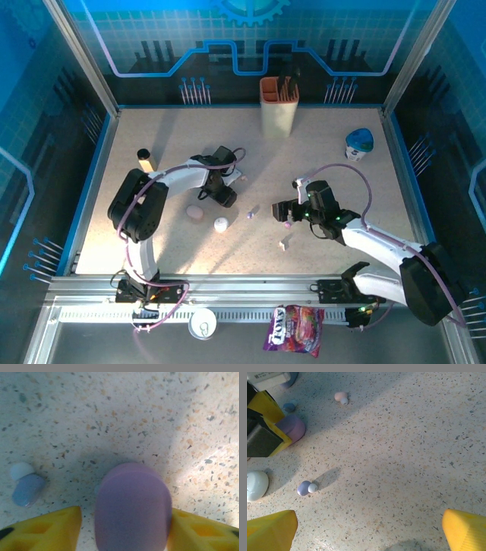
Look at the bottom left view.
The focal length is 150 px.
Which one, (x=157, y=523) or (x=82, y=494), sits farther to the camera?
(x=82, y=494)

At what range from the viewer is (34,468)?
93mm

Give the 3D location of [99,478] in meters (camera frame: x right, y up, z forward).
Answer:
(-0.013, -0.011, 0.095)

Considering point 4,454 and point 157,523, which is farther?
point 4,454

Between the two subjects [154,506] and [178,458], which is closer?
[154,506]

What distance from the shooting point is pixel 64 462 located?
0.302 ft

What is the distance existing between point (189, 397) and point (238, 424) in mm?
34

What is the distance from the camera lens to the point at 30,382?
8.0 centimetres

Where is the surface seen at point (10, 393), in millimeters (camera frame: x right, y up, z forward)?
(-62, 39, 82)

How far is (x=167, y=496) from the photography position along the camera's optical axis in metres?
0.069

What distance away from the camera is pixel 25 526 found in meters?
0.065

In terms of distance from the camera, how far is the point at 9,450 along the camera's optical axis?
0.295ft

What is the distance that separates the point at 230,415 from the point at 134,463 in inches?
2.50

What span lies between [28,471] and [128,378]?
0.263ft

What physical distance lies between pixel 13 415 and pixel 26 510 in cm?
6.4

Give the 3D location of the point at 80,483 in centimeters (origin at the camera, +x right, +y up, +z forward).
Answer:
(-2.5, -1.4, 9.6)

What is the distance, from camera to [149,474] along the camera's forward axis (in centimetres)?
6.8

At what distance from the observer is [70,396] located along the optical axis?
8.2 centimetres

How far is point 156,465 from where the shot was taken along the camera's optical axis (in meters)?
0.093

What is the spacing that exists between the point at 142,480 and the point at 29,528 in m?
0.056

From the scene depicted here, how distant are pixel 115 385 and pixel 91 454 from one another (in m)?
0.042
